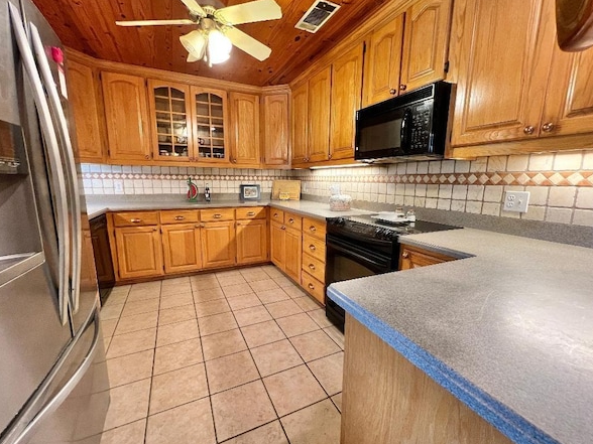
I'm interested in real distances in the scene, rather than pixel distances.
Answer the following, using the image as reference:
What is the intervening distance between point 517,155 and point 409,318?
4.58ft

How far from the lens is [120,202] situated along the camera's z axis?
3147 millimetres

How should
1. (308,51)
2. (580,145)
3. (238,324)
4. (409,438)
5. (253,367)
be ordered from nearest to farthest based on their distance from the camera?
1. (409,438)
2. (580,145)
3. (253,367)
4. (238,324)
5. (308,51)

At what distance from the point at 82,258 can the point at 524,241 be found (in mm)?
2039

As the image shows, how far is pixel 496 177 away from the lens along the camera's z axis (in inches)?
59.3

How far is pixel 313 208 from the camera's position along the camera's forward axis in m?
2.75

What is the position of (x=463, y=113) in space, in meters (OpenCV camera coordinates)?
(0.91, -0.59, 1.41)

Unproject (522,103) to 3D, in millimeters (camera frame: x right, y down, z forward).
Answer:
(1014, -532, 1154)

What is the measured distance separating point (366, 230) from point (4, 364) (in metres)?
1.63

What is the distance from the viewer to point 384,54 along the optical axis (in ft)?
6.19

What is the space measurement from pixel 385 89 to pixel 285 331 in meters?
1.98

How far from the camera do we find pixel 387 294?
2.26 feet

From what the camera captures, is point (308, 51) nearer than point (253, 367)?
No

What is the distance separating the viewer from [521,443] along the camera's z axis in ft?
1.09

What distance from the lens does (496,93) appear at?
1.26m

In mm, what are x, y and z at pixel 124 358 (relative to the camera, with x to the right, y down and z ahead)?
(-1145, 916, 1755)

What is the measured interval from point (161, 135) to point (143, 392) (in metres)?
2.71

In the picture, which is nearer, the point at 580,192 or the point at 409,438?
the point at 409,438

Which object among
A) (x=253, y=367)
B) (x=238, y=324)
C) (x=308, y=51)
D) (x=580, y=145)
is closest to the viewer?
(x=580, y=145)

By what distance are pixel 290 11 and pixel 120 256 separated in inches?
111

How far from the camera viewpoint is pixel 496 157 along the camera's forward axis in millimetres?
1496

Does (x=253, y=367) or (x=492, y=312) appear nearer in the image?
(x=492, y=312)

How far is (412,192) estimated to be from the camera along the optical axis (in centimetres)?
206
